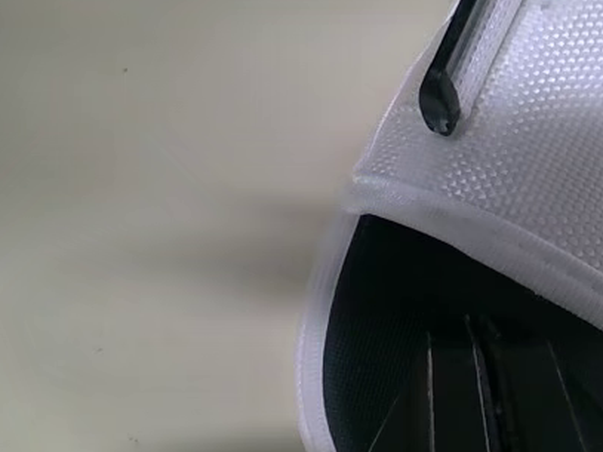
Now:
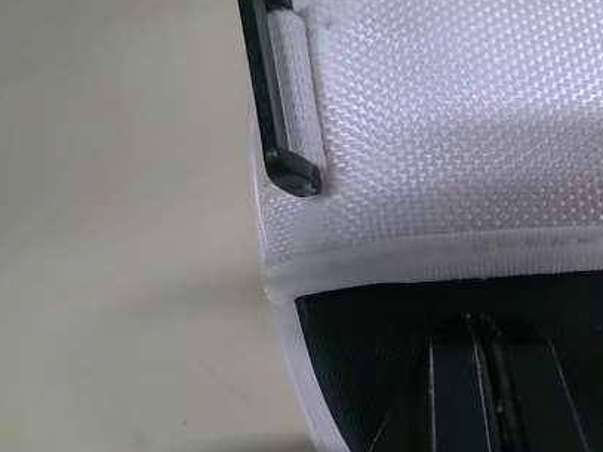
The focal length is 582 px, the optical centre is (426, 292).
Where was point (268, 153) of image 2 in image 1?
moved
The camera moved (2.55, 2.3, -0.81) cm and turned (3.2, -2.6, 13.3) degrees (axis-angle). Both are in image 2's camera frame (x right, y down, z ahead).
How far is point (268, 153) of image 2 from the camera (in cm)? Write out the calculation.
Match in image 1: it moved, so can't triangulate
Estimated depth: about 8.0 cm
